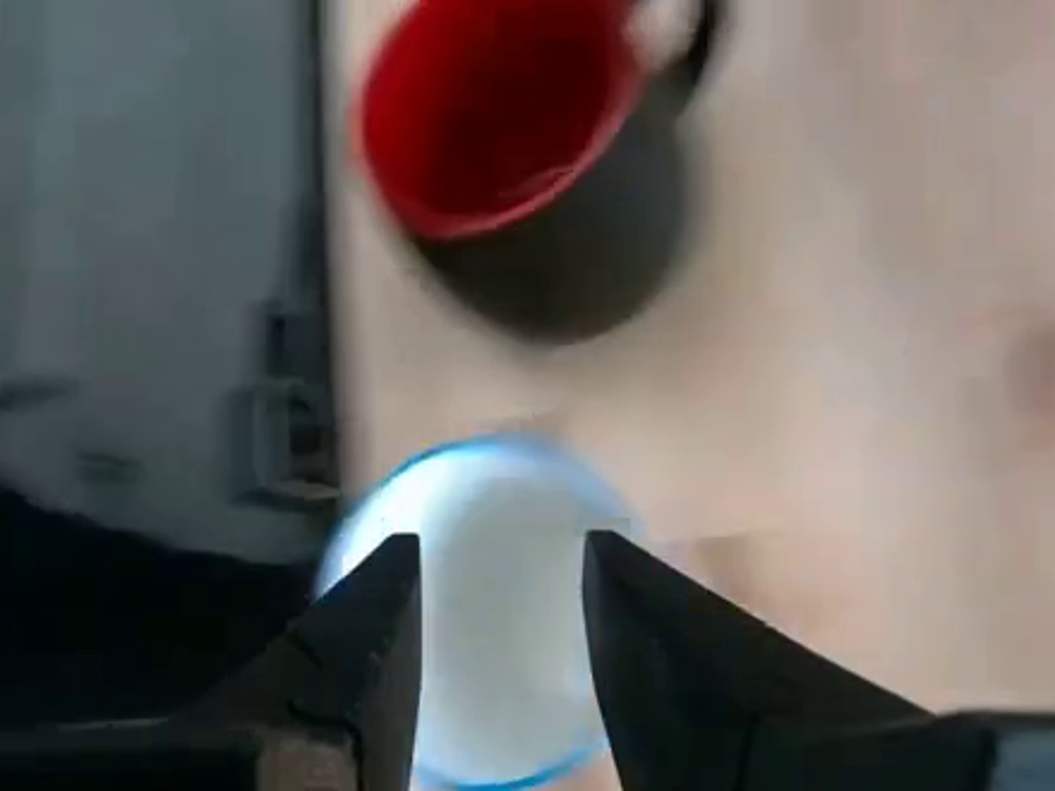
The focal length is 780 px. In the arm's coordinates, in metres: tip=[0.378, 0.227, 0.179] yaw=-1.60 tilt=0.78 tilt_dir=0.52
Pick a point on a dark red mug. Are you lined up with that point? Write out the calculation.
Dark red mug: at (507, 109)
Going straight down, the gripper lands at: (716, 625)
Gap right in the picture ≈ -0.044 m
Gap up in the picture ≈ 0.178 m
Picture right, in the arm's axes = (cos(yaw), sin(yaw)) = (cos(-1.60), sin(-1.60)) = (-0.029, -1.000)
Picture up, in the arm's axes = (-sin(yaw), cos(yaw)) = (1.000, -0.029)
Move = gap right · picture right + gap up · picture up = -0.044 · (-0.029, -1.000) + 0.178 · (1.000, -0.029) = (0.179, 0.039) m
Goal = tip + move = (0.378, 0.227) + (0.179, 0.039) = (0.557, 0.266) m
Distance to move = √(0.179² + 0.039²) = 0.183 m
Lined up (within 0.02 m)? 0.183 ≥ 0.02, so no
